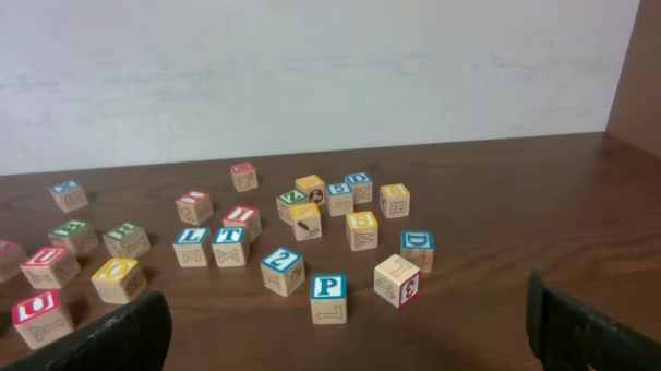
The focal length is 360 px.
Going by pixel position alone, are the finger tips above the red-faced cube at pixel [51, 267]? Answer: No.
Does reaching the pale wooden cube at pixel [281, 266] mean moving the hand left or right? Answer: Left.
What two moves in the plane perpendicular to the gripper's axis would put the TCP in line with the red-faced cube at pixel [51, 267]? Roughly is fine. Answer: Left by 28 centimetres and down by 13 centimetres.
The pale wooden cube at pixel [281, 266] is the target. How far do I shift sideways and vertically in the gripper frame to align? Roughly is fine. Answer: Left by 6 centimetres and down by 12 centimetres.
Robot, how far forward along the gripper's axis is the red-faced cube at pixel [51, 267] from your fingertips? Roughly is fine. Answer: 20 centimetres.
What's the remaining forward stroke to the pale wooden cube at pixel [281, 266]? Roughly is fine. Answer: 19 centimetres.
